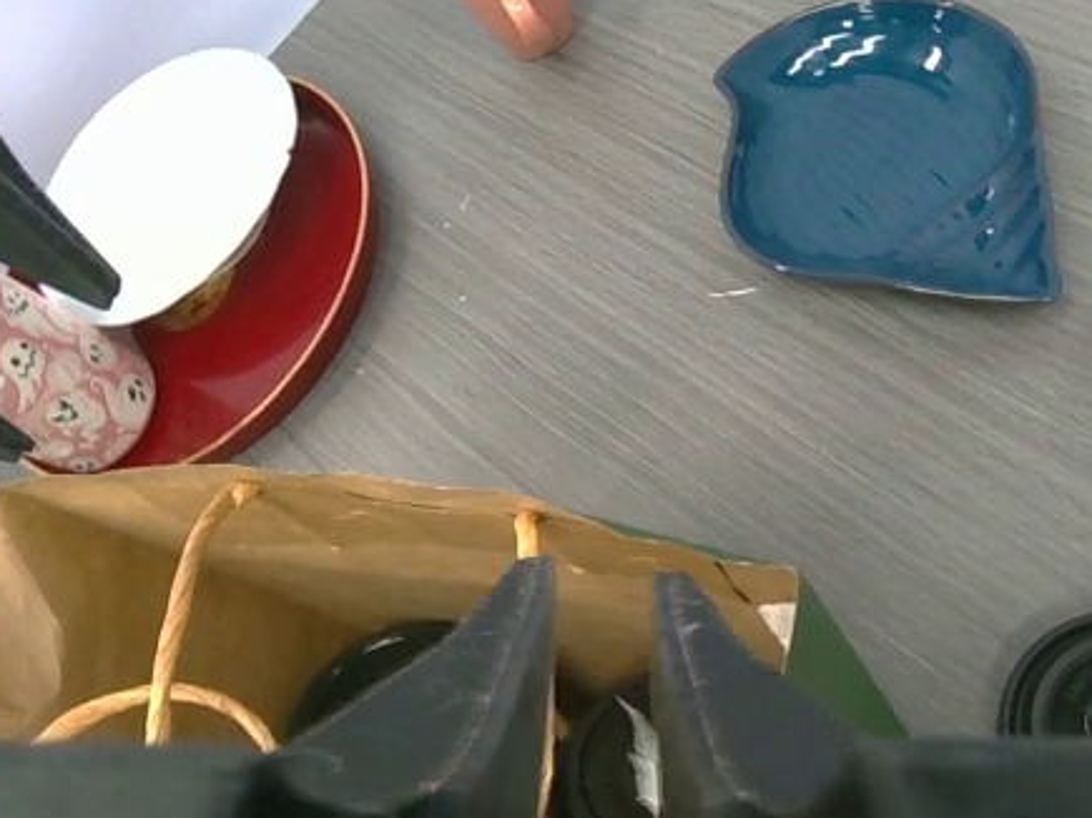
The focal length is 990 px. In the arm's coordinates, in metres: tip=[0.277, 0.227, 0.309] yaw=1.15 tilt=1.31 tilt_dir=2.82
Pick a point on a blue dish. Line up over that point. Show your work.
Blue dish: pixel (882, 166)
Going straight down, the gripper lands at: (855, 792)
Error right in the picture ≈ 0.042 m
Error up in the picture ≈ 0.290 m
Picture right, in the arm's axes = (cos(yaw), sin(yaw)) = (cos(1.15), sin(1.15)) = (0.408, 0.913)
Picture up, in the arm's axes = (-sin(yaw), cos(yaw)) = (-0.913, 0.408)
Move = error right · picture right + error up · picture up = 0.042 · (0.408, 0.913) + 0.290 · (-0.913, 0.408) = (-0.248, 0.157) m
New position = tip + move = (0.277, 0.227) + (-0.248, 0.157) = (0.029, 0.384) m
Distance to move = √((-0.248)² + 0.157²) = 0.294 m
Lined up before moving (within 0.02 m)? 0.294 ≥ 0.02, so no
